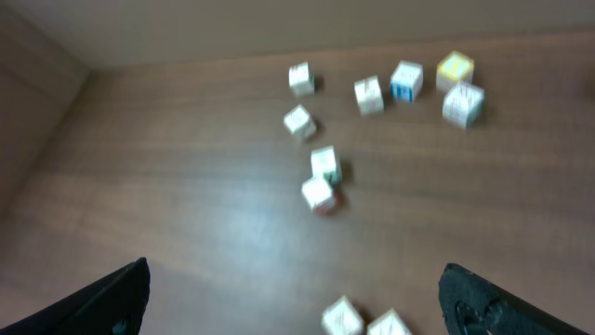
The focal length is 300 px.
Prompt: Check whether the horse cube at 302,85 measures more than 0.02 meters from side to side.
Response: Yes.

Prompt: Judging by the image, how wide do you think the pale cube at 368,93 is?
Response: Approximately 0.032 meters.

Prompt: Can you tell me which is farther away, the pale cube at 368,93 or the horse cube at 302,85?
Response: The horse cube.

